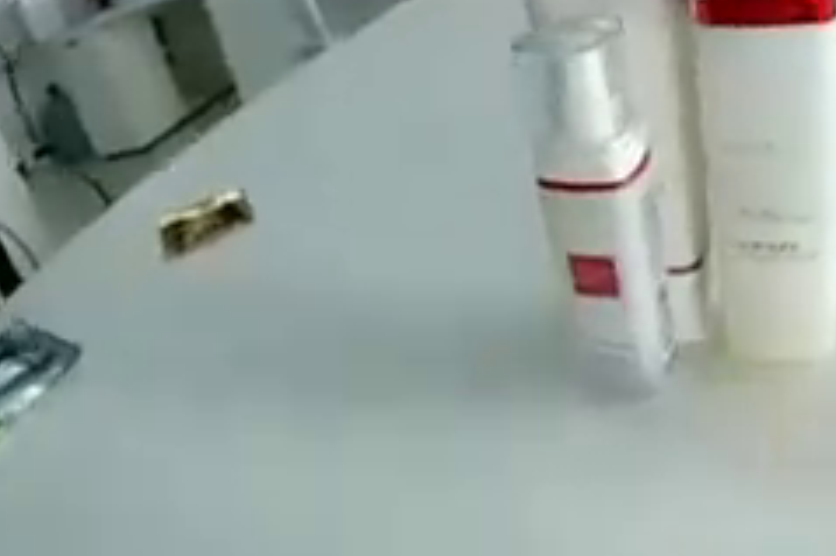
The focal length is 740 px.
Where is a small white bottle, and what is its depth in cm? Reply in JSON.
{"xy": [589, 145], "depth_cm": 18.7}
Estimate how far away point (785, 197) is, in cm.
19.0
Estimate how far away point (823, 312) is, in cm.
21.1
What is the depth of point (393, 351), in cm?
29.2
